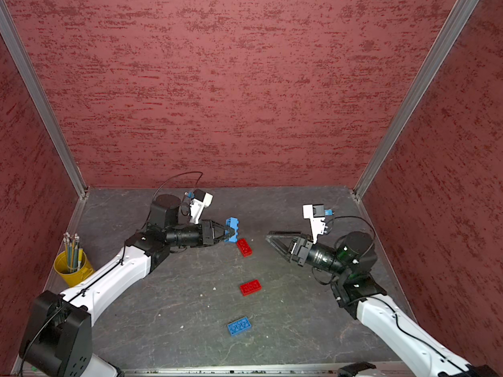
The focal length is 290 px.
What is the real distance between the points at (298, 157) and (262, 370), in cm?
76.1
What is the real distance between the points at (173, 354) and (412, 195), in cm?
91.2
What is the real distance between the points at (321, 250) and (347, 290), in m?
0.099
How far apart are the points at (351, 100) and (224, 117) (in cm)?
41.7
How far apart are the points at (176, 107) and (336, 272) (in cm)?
70.7
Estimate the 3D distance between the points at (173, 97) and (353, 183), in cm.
83.5
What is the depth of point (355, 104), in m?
0.968
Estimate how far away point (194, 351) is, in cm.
82.7
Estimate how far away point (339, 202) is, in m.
1.205
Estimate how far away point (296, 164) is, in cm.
115.7
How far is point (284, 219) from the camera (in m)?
1.149
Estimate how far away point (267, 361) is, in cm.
81.4
